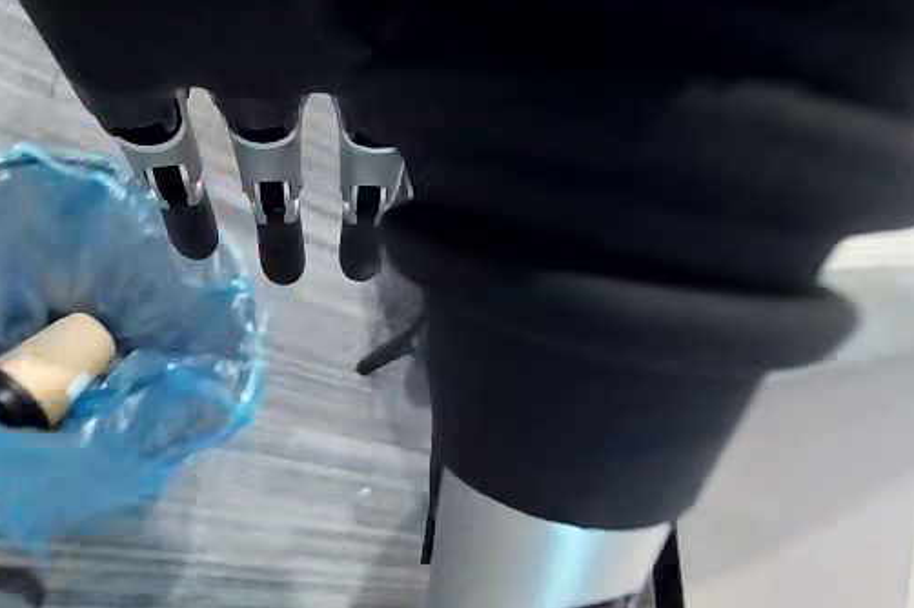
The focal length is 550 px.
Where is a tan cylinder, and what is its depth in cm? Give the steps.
Pixel: (53, 366)
Endpoints: (25, 391), (95, 321)
Apparent size = sqrt((95 - 25)**2 + (391 - 321)**2) = 99 px
Actual size ~ 10.0 cm
Depth = focal length * actual size / apparent size = 550 * 10.0 / 99 = 55.6 cm
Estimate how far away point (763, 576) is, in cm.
90.7
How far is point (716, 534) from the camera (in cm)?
101.6
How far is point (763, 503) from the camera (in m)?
0.965
